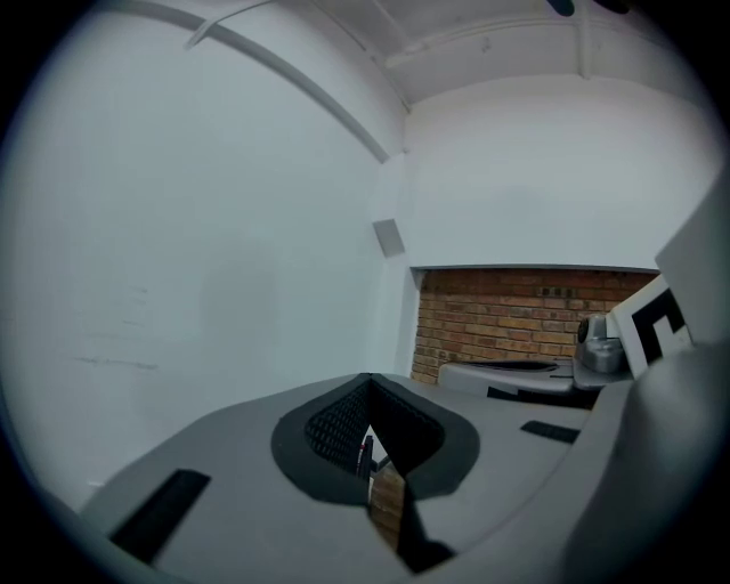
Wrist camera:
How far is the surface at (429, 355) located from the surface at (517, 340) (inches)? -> 20.0 inches
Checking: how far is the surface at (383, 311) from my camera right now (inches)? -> 39.5 inches
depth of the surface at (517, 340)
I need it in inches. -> 28.1 inches
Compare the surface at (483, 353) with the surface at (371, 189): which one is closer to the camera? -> The surface at (483, 353)
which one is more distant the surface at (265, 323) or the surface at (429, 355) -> The surface at (429, 355)
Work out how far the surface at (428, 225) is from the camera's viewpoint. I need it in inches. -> 36.7 inches
